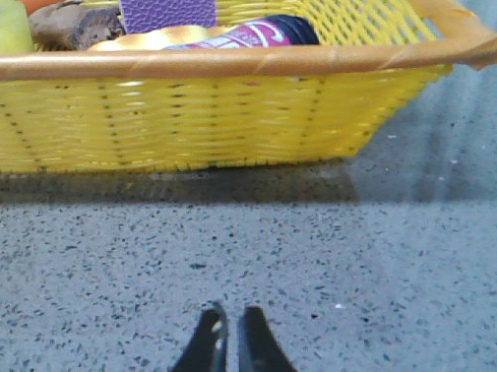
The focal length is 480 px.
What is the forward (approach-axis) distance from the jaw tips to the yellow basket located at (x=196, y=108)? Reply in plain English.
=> About 8.8 centimeters.
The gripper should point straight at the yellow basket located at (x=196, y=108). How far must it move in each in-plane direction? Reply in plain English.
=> Adjust 1.1 centimeters left and 4.3 centimeters up.
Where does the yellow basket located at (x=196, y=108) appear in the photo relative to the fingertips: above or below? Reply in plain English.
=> The yellow basket located at (x=196, y=108) appears above the fingertips in the photo.
